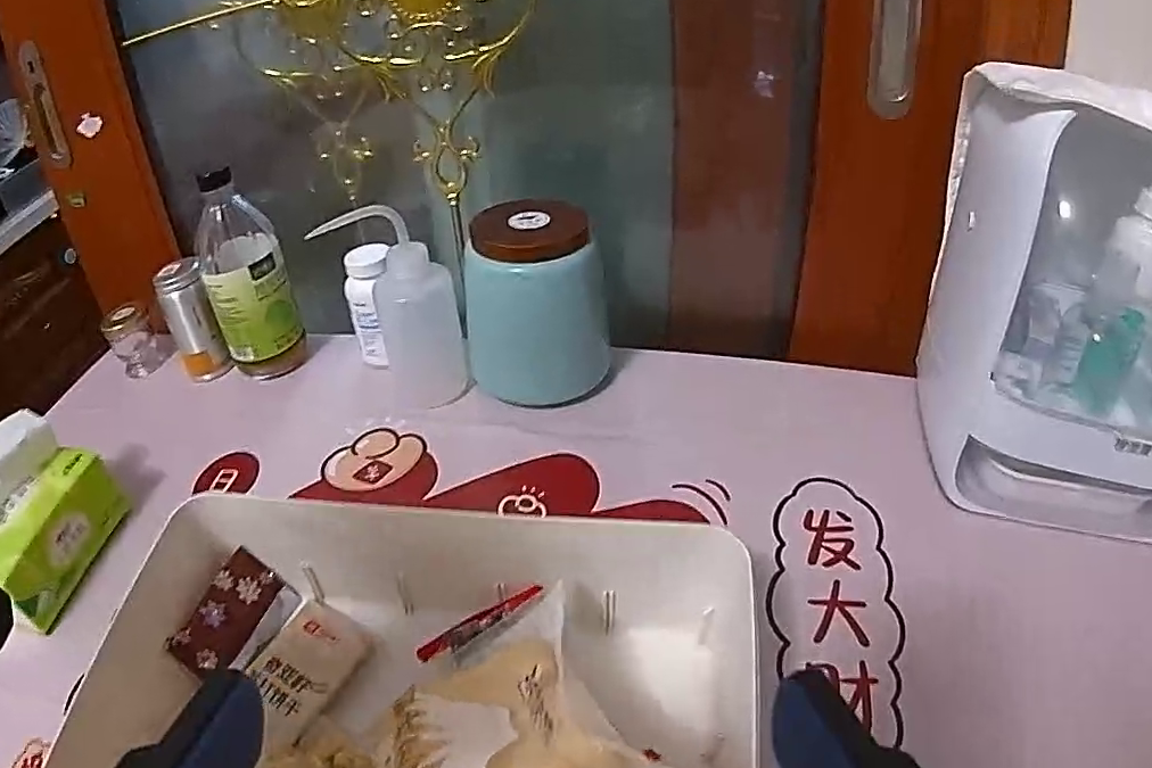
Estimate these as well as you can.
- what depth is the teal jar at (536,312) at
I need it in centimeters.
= 47.4
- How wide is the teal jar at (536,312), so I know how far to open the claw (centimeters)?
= 10.0
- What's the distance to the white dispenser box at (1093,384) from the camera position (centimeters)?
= 32.4
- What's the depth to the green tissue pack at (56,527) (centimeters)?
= 41.8
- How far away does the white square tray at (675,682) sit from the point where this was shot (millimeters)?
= 359
